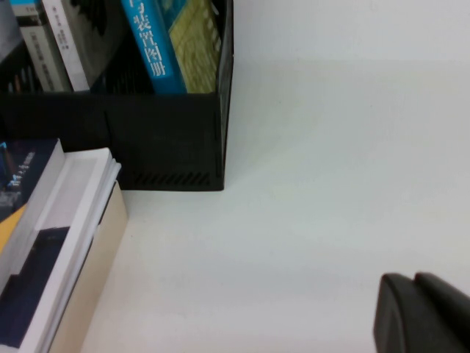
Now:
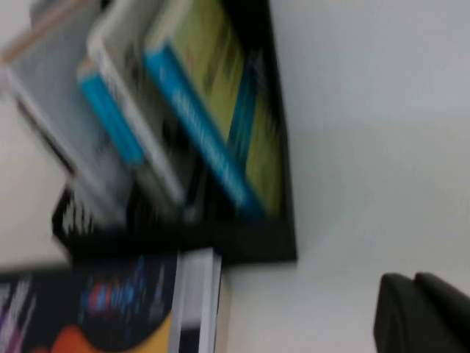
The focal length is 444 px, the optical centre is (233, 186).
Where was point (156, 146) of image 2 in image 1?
out of view
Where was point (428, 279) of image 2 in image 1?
on the gripper
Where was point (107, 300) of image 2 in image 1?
out of view
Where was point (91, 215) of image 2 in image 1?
out of view
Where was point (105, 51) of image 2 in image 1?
out of view
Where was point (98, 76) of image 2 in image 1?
out of view
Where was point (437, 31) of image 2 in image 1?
out of view
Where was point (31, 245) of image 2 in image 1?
out of view
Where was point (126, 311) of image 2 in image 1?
out of view
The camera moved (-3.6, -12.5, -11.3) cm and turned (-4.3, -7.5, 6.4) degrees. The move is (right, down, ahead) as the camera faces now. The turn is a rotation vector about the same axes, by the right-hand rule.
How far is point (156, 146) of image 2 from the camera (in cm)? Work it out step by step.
In image 1: out of view, so can't triangulate
Depth by eye ≈ 44.1 cm
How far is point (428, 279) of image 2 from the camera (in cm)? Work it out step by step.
In image 1: it moves with the camera, so can't triangulate
Depth by eye ≈ 10.9 cm
